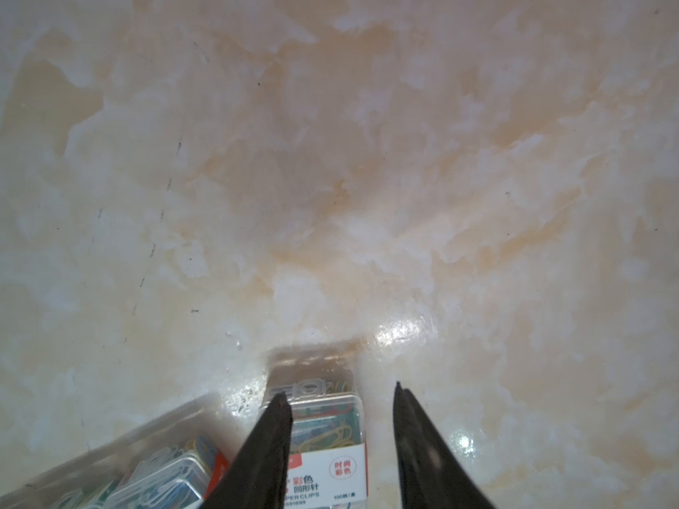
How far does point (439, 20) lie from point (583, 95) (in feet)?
0.254

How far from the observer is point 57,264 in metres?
0.134

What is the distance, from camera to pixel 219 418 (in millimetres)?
160

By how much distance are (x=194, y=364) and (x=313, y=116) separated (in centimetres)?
13.1

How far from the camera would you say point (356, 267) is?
0.474 ft

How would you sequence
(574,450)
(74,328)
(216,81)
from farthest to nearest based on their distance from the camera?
(574,450) → (74,328) → (216,81)

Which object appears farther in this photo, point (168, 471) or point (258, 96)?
point (168, 471)

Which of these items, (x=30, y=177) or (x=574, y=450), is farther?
(x=574, y=450)

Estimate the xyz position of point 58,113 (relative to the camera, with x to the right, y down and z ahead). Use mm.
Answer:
(-118, -55, 119)

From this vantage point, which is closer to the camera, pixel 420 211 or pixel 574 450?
pixel 420 211

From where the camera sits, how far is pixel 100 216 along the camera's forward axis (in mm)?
130

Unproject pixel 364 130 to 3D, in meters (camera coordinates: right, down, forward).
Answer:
(0.012, -0.053, 0.129)

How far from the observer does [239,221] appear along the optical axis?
0.443ft

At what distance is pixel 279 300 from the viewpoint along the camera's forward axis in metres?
0.146

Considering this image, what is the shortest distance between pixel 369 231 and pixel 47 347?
6.65 inches

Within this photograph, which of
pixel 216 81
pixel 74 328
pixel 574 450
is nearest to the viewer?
pixel 216 81

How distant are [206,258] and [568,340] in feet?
0.665

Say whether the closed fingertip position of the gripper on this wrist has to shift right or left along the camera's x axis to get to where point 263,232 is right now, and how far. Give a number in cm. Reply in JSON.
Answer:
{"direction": "left", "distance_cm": 3.8}

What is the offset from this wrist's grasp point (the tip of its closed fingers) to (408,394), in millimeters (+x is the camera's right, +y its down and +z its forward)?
(20, -8, -8)

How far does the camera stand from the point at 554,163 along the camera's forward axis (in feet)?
0.454

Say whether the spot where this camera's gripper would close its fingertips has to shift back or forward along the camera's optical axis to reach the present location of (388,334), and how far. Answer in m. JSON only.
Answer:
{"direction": "forward", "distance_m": 0.058}

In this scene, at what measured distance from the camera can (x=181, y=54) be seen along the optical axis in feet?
0.383

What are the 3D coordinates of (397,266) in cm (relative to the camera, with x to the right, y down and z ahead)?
(3.0, 0.5, 14.6)

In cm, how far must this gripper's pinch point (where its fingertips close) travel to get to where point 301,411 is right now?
6.2

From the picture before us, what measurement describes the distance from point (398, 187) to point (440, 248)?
1.44 inches

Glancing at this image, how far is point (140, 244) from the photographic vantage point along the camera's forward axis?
13.5 centimetres

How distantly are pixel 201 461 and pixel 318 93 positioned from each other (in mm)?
177
